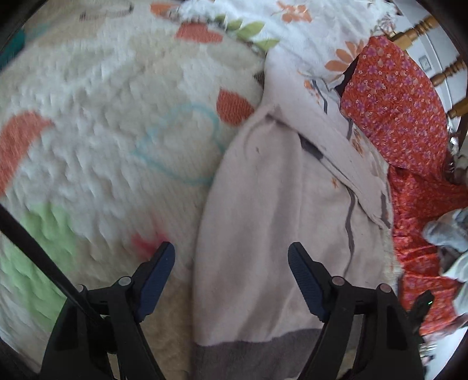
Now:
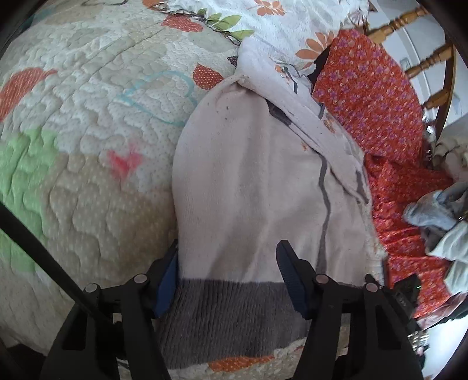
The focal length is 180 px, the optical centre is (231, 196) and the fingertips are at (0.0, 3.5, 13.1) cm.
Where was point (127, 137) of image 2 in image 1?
[148, 211]
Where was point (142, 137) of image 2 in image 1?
[166, 209]
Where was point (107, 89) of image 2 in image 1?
[117, 142]
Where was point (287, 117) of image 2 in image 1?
[319, 152]
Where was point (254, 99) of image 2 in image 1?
[285, 133]
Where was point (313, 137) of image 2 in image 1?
[344, 170]
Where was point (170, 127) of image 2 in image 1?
[196, 190]
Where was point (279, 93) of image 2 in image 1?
[311, 121]
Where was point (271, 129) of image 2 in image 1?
[302, 171]
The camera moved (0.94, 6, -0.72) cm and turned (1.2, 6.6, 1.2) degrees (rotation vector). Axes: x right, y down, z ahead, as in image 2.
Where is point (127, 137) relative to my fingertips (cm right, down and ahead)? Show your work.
Match in image 1: (148, 211)
Lens distortion: too large to triangulate
Depth by eye ≈ 11.6 cm
Right of the camera ≈ -8.0 cm
Down from the camera ≈ -4.5 cm
From the fingertips = (right, down, depth) - fingertips = (-8.0, -4.5, 11.6) - (0.0, 3.5, 13.1) = (-8.0, -8.0, -1.5) cm
Between the fingers? no
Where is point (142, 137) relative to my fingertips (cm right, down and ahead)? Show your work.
Match in image 1: (166, 209)
Lens distortion: too large to triangulate
Depth by eye ≈ 12.4 cm
Right of the camera ≈ -7.0 cm
Down from the camera ≈ -4.6 cm
From the fingertips = (right, down, depth) - fingertips = (-7.0, -4.6, 12.4) - (0.0, 3.5, 13.1) = (-7.0, -8.1, -0.7) cm
Between the fingers? no
